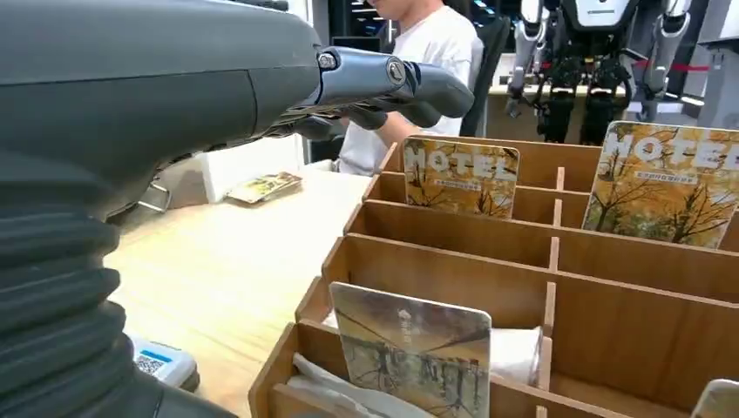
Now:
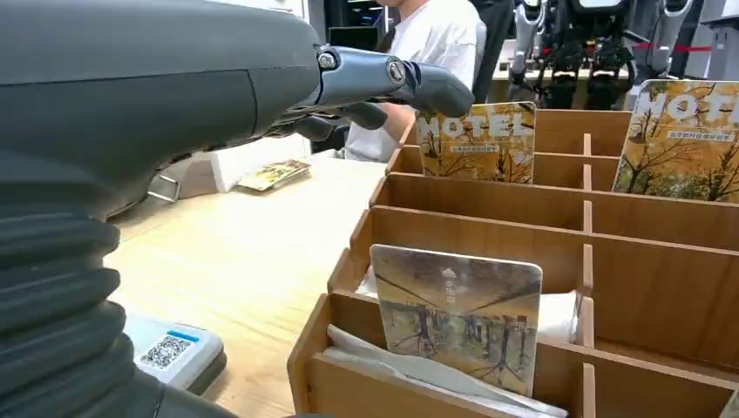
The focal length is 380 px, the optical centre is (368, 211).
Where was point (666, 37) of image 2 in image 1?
[662, 57]
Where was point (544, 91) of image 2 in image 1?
[542, 107]
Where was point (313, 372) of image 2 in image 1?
[274, 402]
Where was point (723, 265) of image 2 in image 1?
[681, 308]
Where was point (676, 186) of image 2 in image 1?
[644, 225]
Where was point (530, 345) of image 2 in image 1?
[483, 387]
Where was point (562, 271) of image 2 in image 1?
[528, 306]
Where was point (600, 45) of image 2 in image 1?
[598, 63]
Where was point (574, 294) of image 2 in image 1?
[538, 331]
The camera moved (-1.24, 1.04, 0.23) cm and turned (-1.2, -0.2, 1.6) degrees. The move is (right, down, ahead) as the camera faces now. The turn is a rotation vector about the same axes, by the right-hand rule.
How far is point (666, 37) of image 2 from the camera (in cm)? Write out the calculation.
In image 1: (662, 57)
Lens distortion: small
Corrected for the turn = (662, 57) rotated by (1.2, 0.2, -1.6) degrees = (662, 39)
Disparity in x = 662 − 666 = -4 px, too small to triangulate
Depth ≈ 171.6 cm
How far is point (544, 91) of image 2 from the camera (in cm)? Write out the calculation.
In image 1: (542, 107)
Lens distortion: small
Corrected for the turn = (542, 107) rotated by (1.2, 0.2, -1.6) degrees = (542, 93)
Disparity in x = 542 − 544 = -2 px, too small to triangulate
Depth ≈ 210.2 cm
